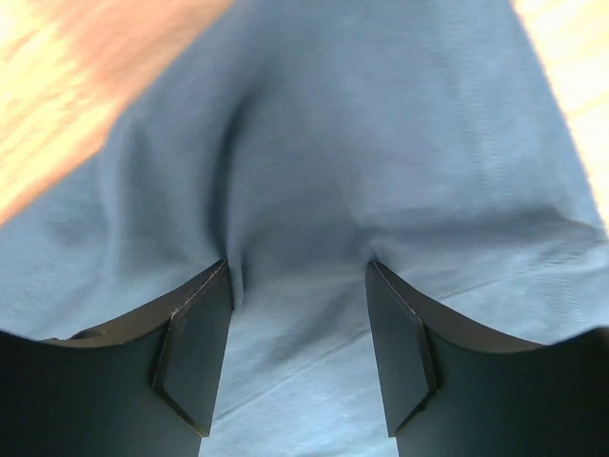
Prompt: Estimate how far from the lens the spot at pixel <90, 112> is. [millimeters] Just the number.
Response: 131

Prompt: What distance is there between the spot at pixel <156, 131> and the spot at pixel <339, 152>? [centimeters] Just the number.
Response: 6.7

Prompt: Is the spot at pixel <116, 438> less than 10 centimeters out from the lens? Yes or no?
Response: yes

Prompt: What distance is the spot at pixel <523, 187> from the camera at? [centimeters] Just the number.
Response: 14.1

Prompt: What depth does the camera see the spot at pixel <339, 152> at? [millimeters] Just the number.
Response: 141

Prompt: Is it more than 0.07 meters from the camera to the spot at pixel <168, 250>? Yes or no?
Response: yes

